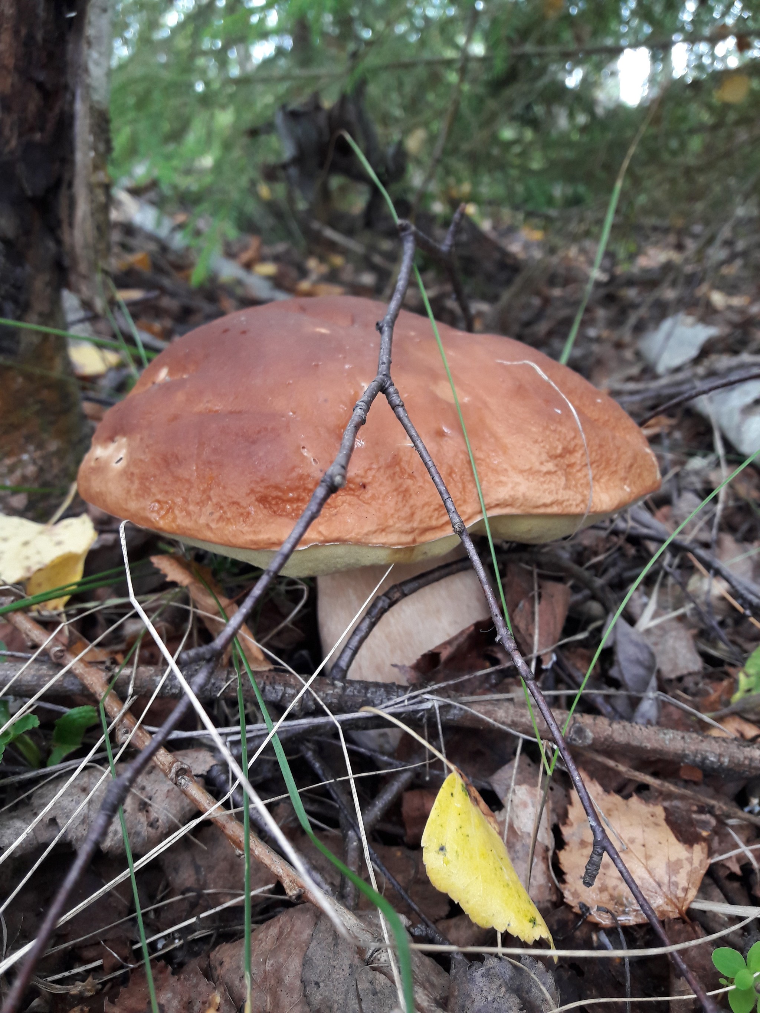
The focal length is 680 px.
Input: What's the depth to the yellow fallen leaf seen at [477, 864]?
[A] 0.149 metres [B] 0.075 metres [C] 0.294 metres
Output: A
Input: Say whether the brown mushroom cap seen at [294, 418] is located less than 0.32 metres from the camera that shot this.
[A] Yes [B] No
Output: A
